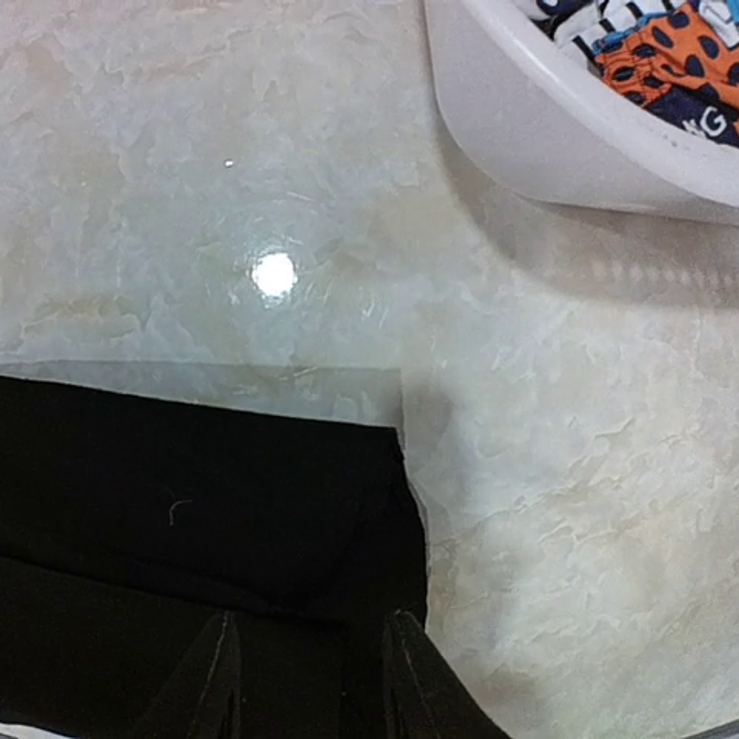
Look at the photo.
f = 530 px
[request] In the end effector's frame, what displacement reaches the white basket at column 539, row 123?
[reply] Roughly 8.6 cm right, 9.9 cm up and 12.6 cm forward.
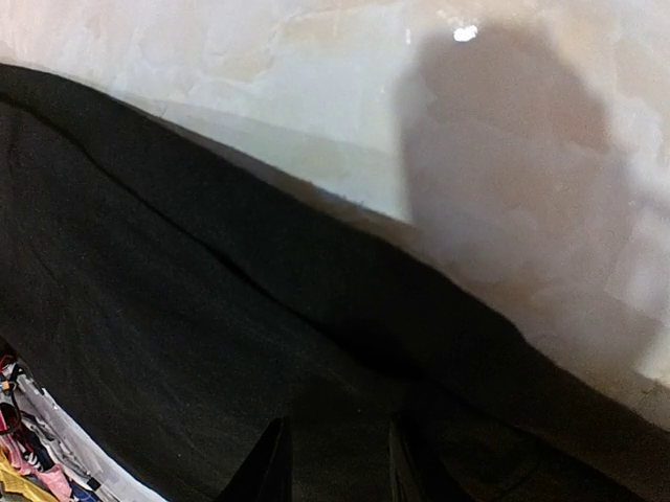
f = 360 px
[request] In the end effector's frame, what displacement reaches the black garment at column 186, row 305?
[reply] Roughly 4.5 cm left, 3.2 cm up and 1.9 cm forward.
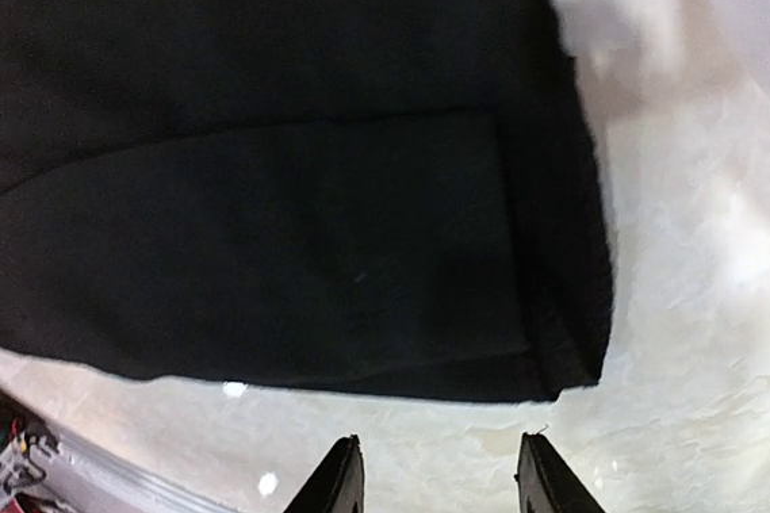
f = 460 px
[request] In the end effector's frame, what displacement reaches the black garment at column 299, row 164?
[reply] Roughly 5.2 cm left, 3.5 cm up and 10.0 cm forward.
